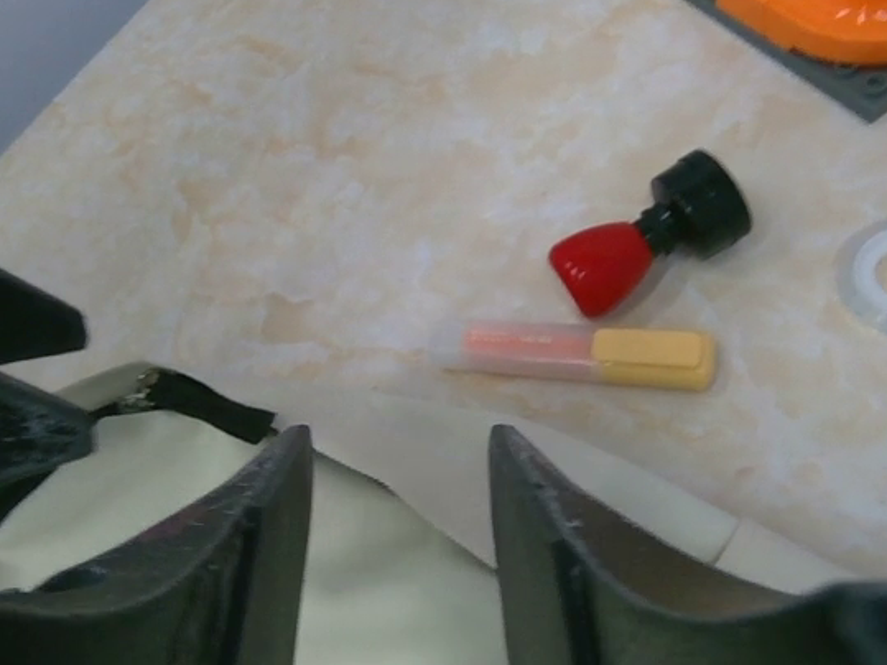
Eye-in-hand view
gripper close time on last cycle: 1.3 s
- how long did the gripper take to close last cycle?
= 1.3 s
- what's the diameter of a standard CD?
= 120 mm
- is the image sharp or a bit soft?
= It's a bit soft, with the gripper fingers looking blurry.
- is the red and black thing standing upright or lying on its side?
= It's lying on its side.
- Is the matt grey studded plate at 874,83 positioned to the left or right of the gripper in this frame?
= right
- Exercise: find the lateral displacement from the fingertips to the spot at 700,206. In cm, please. Number only. Use signs: + is right.
= 11.3
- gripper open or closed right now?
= It's open, with a clear gap between the fingers.
